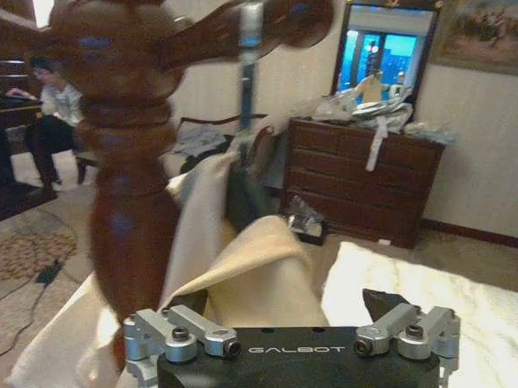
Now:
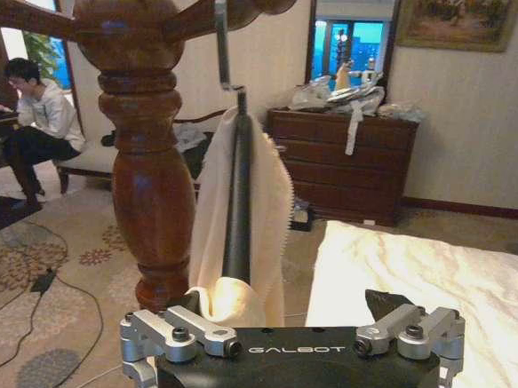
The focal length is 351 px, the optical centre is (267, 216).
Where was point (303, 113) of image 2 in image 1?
[326, 124]
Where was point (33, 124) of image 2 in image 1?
[55, 114]
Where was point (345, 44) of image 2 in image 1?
[375, 56]
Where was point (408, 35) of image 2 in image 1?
[442, 53]
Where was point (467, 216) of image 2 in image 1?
[488, 244]
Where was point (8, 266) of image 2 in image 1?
[17, 254]
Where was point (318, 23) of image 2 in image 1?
[350, 33]
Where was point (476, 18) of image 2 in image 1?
[517, 40]
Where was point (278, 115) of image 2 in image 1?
[300, 125]
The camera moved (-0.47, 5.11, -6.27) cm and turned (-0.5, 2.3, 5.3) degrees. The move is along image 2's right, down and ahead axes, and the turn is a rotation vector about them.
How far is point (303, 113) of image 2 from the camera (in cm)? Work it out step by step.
Match in image 1: (326, 124)
Lens distortion: small
Corrected for the turn = (326, 124) rotated by (0.5, -2.3, -5.3) degrees = (303, 117)
Parallax in y = 117 - 113 = 4 px, too small to triangulate
Estimated depth ~ 279.6 cm
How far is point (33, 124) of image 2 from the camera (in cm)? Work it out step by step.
Match in image 1: (55, 114)
Lens distortion: small
Corrected for the turn = (55, 114) rotated by (0.5, -2.3, -5.3) degrees = (26, 129)
Parallax in x = 26 - 33 = -7 px, too small to triangulate
Estimated depth ~ 284.2 cm
